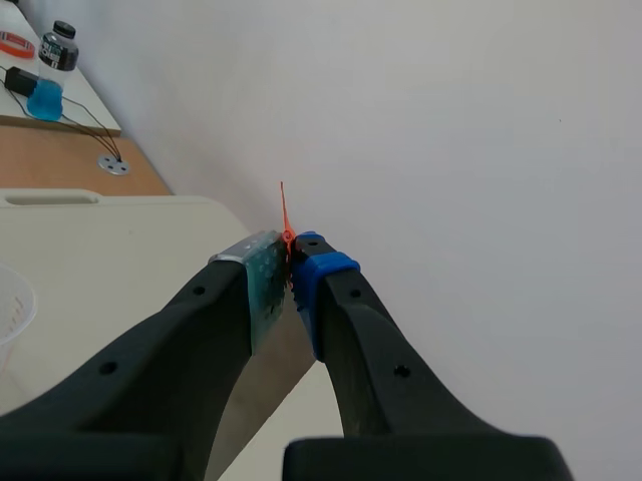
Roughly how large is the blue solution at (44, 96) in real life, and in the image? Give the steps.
Physical size ≈ 9.0 cm
Edges: (44, 119), (45, 79)
Size in pixels = √((45 - 44)² + (119 - 79)²) = 40 px
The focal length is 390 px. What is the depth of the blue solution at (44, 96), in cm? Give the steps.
Depth = focal length × physical size / size in pixels = 390 × 9.0 / 40 = 87.8 cm
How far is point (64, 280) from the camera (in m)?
0.429
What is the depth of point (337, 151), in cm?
71.9
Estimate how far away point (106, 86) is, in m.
1.104
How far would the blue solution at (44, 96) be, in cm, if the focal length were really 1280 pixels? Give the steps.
Depth = focal length × physical size / size in pixels = 1280 × 9.0 / 40 = 288.0 cm
